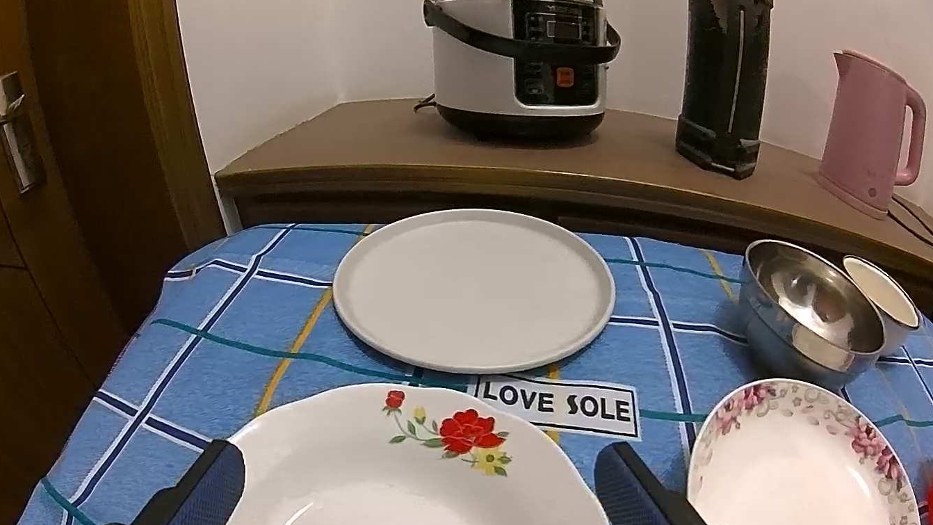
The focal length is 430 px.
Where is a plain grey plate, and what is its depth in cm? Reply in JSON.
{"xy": [475, 288], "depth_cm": 30.3}
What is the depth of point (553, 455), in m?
0.162
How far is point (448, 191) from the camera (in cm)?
39.9
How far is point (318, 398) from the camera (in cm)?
19.6
